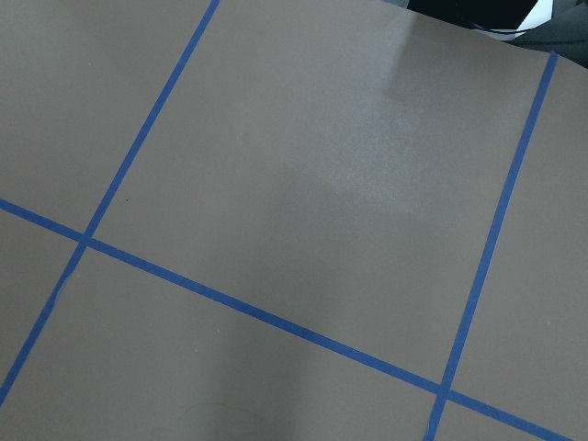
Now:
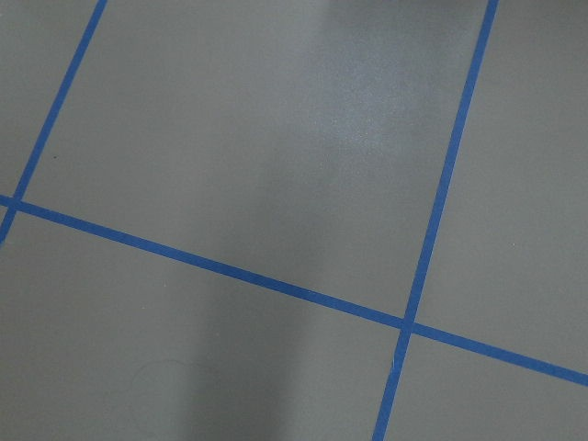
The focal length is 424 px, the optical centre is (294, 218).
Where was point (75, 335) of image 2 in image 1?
[129, 370]
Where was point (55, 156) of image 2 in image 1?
[127, 199]
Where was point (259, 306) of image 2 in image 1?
[304, 359]
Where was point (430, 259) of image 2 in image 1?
[468, 330]
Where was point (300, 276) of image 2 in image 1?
[345, 334]
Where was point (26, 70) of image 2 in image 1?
[107, 117]
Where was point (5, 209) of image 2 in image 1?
[75, 243]
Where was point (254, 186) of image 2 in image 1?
[308, 244]
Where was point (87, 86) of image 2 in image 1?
[162, 138]
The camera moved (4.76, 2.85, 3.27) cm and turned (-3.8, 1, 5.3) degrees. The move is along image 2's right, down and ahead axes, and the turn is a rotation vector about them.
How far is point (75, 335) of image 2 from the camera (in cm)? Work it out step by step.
In image 1: (129, 370)
Lens distortion: small
Without the rotation = (129, 370) rotated by (3.8, -1, -5.3) degrees = (138, 354)
Disparity in x = 138 − 75 = 63 px
Pixels from centre = 138 − 294 = -156 px
Depth = (focal length × move right − pixels from centre × move ahead) ÷ disparity = (424 × 4.76 − (-156) × 3.27) ÷ 63 = (2018.24 − (-510.12)) ÷ 63 = 2528.36 ÷ 63 = 40.1 cm
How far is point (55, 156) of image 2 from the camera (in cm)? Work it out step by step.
In image 1: (127, 199)
Lens distortion: small
Without the rotation = (127, 199) rotated by (3.8, -1, -5.3) degrees = (115, 187)
Disparity in x = 115 − 55 = 60 px
Pixels from centre = 115 − 294 = -179 px
Depth = (focal length × move right − pixels from centre × move ahead) ÷ disparity = (424 × 4.76 − (-179) × 3.27) ÷ 60 = (2018.24 − (-585.33)) ÷ 60 = 2603.57 ÷ 60 = 43.4 cm
